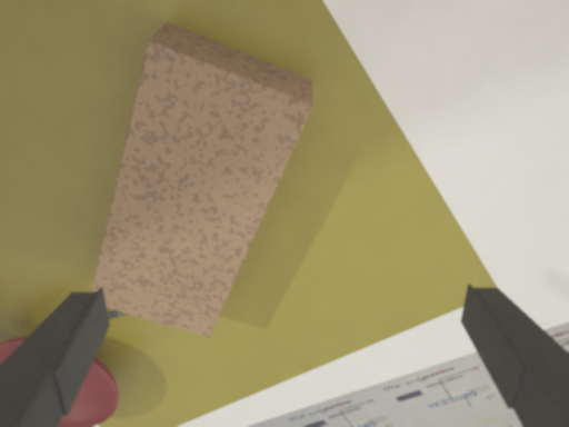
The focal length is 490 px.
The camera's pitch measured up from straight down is 34 deg.
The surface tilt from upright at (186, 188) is 90 deg.
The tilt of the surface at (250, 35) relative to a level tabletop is 0 deg.
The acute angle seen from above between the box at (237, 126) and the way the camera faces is 19 deg.
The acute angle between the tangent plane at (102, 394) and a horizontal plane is 40 deg.
